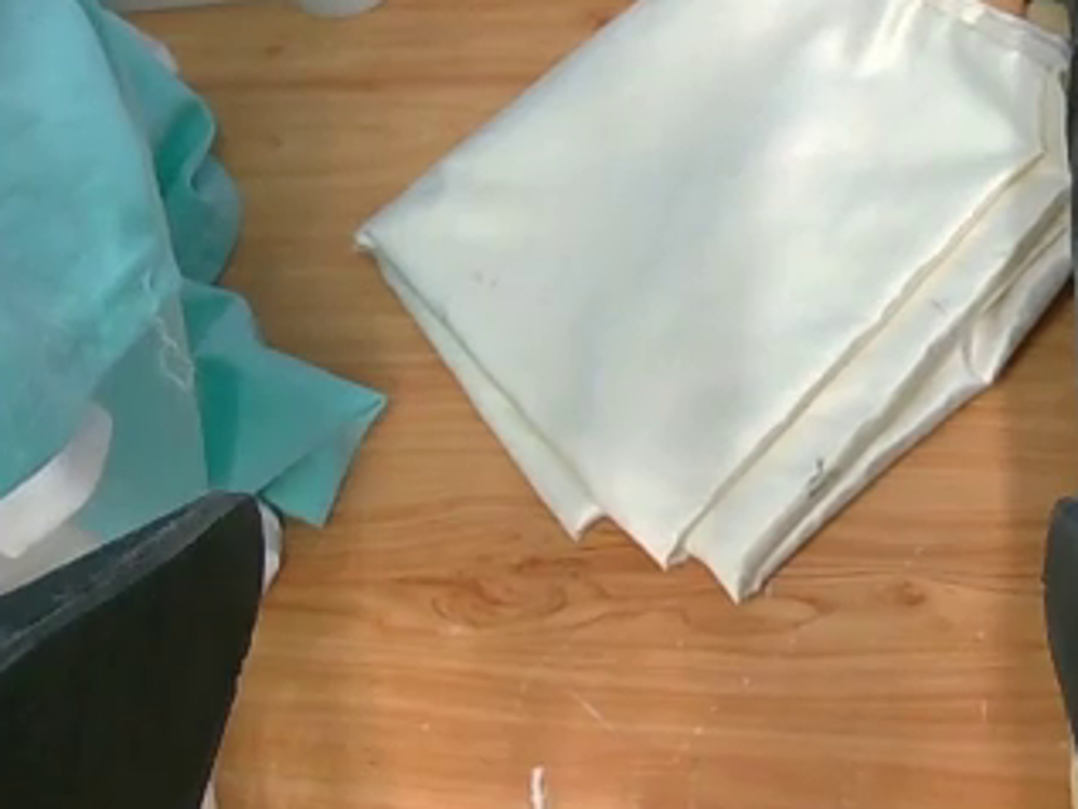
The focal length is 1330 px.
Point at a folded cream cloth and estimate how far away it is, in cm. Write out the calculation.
Pixel: (715, 249)
Edge pixels: (509, 451), (1022, 20)
Size in the image = √((1022 − 509)² + (451 − 20)²) = 670 px
Physical size ≈ 24.7 cm
Distance from the camera = focal length × physical size / size in the image = 1330 × 24.7 / 670 = 49.0 cm
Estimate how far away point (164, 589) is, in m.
0.125
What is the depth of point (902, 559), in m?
0.435
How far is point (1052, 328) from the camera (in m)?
0.463
